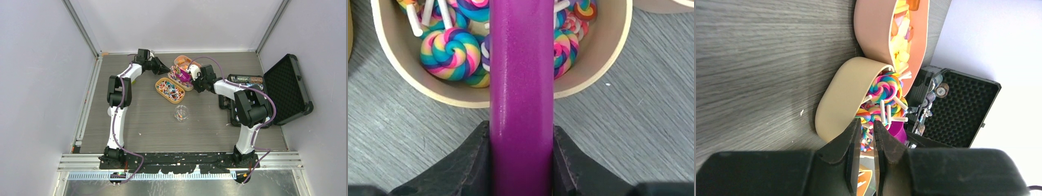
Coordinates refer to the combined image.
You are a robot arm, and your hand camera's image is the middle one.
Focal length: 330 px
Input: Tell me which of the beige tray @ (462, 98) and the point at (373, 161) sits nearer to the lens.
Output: beige tray @ (462, 98)
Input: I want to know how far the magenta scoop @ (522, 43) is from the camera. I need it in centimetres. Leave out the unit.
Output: 11.1
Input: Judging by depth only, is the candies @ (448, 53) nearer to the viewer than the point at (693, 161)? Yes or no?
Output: yes
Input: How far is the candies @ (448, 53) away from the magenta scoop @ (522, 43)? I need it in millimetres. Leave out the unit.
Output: 51
